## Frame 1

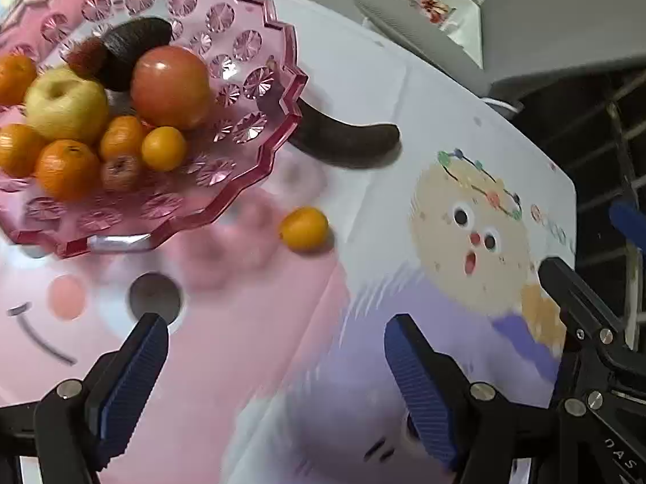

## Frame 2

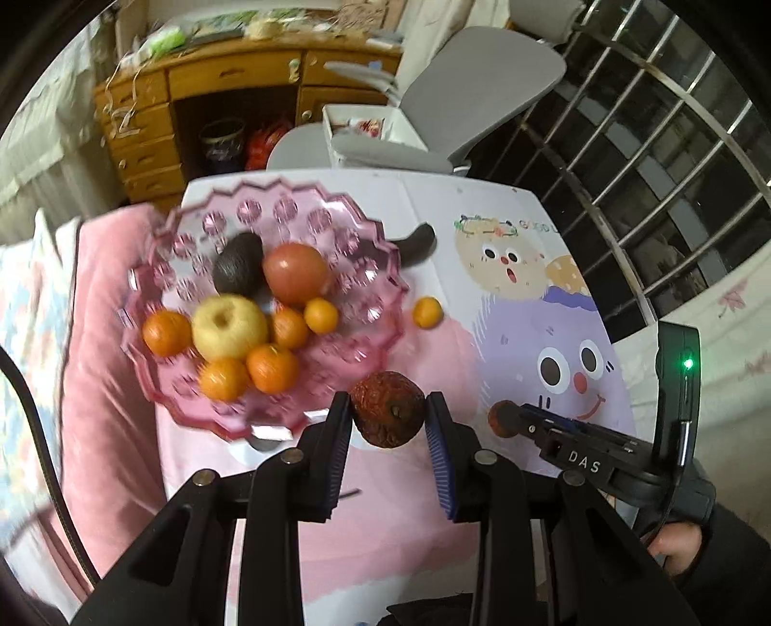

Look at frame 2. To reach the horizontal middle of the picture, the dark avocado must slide right.
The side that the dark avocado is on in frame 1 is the left.
